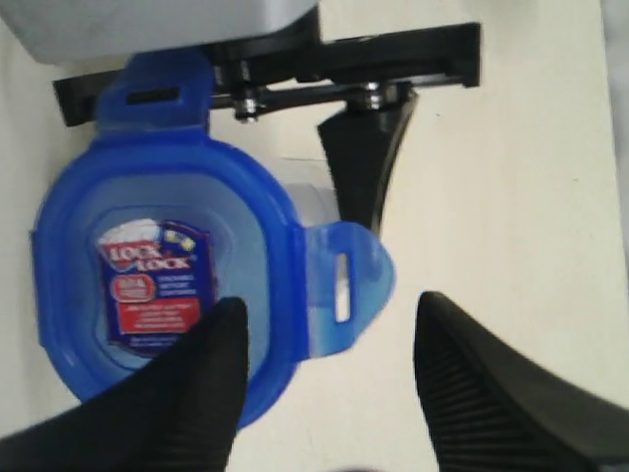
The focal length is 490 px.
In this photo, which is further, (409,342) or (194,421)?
(409,342)

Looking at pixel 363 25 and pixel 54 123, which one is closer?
pixel 54 123

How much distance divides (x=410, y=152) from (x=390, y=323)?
0.412 ft

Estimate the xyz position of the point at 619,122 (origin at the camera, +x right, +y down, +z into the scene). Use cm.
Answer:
(29.0, -10.8, 46.7)

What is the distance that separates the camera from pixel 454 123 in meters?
0.38

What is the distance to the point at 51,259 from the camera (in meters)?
0.15

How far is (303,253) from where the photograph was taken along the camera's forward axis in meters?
0.14

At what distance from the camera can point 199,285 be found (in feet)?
0.47

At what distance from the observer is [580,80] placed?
1.492ft

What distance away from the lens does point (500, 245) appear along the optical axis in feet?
1.32

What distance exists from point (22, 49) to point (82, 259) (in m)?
0.17

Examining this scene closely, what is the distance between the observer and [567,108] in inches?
17.53

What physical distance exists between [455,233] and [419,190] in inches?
1.83

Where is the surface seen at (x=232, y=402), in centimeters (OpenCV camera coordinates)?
(-1.7, 3.4, 10.2)

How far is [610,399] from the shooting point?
457 millimetres

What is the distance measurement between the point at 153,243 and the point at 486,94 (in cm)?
33.9

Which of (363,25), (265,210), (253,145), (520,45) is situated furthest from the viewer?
(520,45)

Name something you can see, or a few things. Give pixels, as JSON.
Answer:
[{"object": "container", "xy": [307, 190]}]
